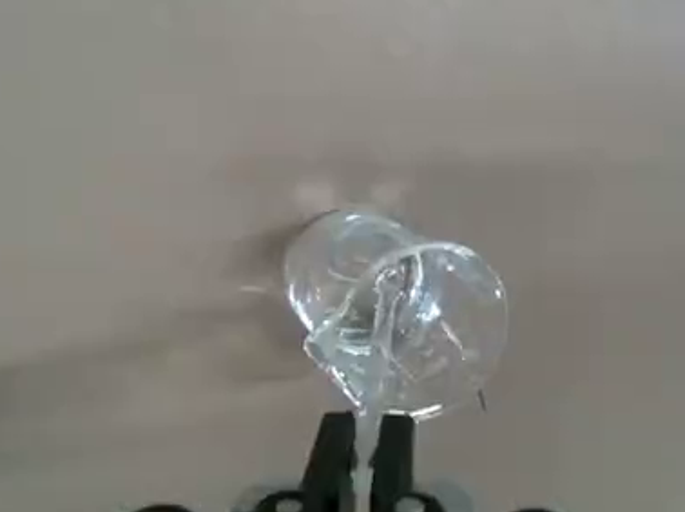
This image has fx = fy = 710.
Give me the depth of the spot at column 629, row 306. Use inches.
12.9 inches.
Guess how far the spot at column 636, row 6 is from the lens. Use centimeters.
28.9 centimeters.
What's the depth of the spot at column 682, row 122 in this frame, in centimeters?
31.1 centimeters.
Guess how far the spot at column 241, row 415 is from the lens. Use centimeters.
28.0 centimeters.
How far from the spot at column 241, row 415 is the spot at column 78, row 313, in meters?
0.072 meters.
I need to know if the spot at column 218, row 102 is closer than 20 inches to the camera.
Yes.
